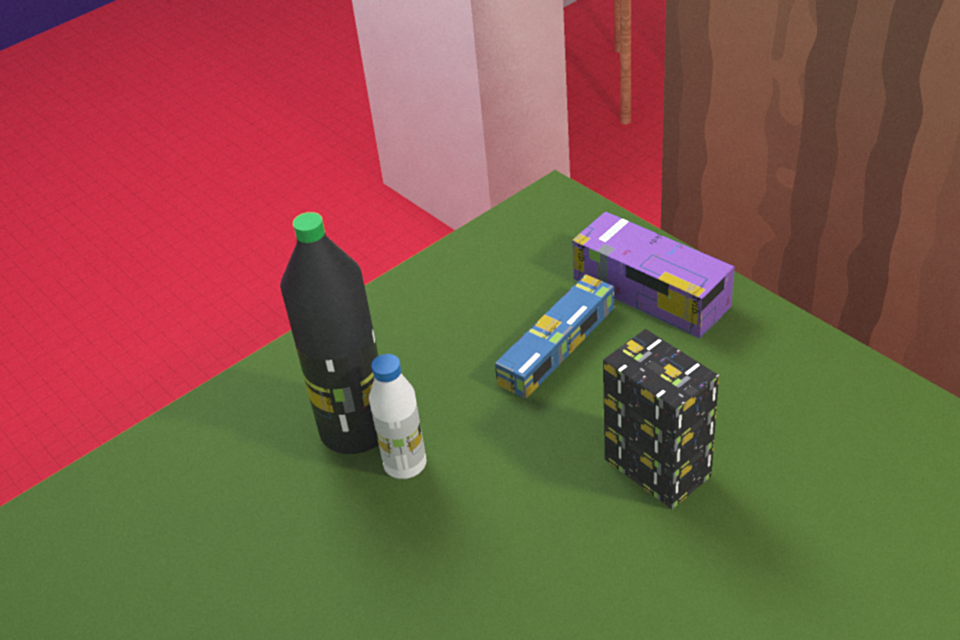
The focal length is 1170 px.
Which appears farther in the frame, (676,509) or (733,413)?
(733,413)

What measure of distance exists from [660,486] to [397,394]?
11.85 inches

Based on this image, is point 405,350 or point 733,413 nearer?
point 733,413

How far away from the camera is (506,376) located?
4.626ft

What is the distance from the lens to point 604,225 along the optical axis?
153.6 cm

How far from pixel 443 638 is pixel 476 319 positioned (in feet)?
1.549

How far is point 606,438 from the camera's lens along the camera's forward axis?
130.4cm

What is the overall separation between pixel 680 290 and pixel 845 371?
0.714ft

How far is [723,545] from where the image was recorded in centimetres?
123.4

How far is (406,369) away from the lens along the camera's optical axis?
4.816ft

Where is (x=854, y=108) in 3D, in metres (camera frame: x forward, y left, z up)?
(1.587, -0.507, 0.286)

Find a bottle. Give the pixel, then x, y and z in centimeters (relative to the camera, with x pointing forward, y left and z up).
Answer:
(331, 336), at (124.4, 15.8, -1.8)

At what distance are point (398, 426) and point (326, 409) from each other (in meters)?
0.098

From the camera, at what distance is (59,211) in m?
3.104

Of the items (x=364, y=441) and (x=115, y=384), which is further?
(x=115, y=384)

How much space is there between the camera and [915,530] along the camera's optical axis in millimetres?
1228

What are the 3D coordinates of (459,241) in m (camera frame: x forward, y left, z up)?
(1.647, 0.029, 0.110)

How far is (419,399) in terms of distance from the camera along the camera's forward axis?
1428 mm
